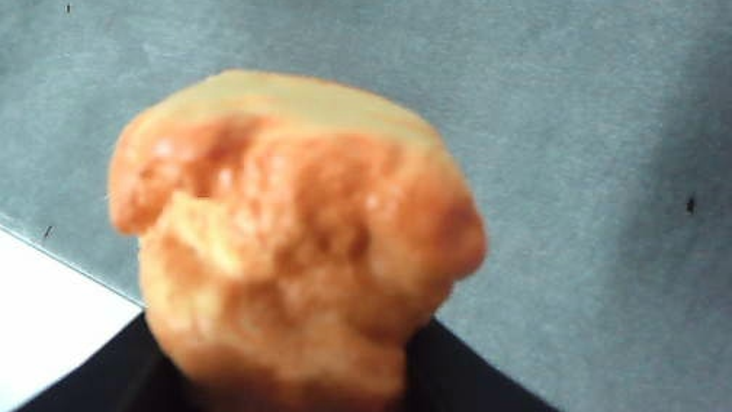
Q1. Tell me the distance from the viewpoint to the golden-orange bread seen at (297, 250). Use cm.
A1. About 7.7 cm.

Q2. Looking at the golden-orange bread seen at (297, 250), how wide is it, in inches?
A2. About 1.8 in.

